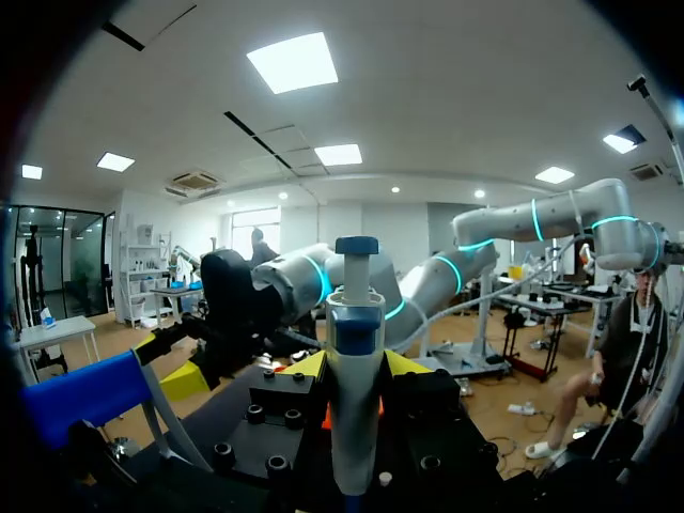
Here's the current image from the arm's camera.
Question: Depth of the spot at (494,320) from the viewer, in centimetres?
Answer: ~363.7 cm

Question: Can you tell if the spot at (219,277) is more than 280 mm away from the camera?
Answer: No

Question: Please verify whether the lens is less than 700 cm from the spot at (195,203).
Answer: Yes

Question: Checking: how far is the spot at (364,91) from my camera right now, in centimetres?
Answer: ~159.9 cm

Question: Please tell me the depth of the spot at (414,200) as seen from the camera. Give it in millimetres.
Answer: ~5055 mm

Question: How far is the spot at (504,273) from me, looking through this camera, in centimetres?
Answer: ~459.4 cm

